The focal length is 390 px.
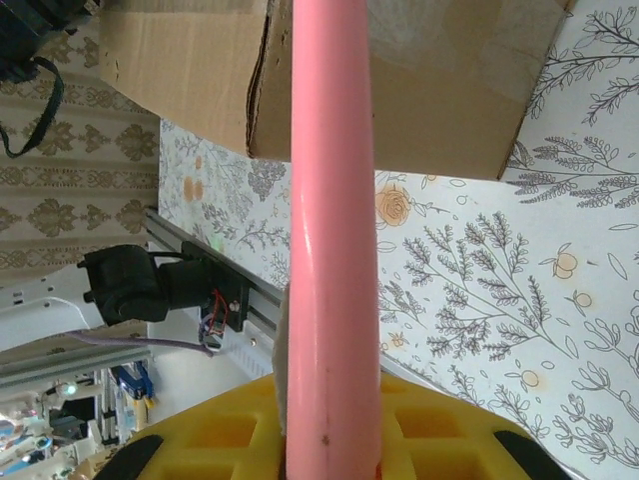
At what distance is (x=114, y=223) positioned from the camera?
742 mm

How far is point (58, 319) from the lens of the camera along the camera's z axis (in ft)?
1.34

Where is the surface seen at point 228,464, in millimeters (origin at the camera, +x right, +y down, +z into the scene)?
(-14, 34, 59)

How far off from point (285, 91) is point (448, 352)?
0.680 feet

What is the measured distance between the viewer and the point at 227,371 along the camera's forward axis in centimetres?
52.8

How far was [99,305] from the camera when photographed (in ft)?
1.37

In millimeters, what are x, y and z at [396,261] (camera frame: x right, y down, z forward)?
(55, 16, 289)

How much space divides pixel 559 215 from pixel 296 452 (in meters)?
0.20

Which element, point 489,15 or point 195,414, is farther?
point 489,15

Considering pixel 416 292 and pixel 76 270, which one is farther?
pixel 76 270

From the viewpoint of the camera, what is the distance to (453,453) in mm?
61

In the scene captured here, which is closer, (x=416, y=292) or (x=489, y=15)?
(x=489, y=15)

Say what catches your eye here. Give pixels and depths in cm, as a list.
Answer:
- slim pink-handled cutter (334,250): 5.1 cm

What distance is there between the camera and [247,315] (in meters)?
0.47

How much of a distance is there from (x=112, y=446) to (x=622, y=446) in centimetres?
133.0

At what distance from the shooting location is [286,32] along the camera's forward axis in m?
0.11

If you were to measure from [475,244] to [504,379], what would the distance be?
82 millimetres

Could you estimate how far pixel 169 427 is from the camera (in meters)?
0.07
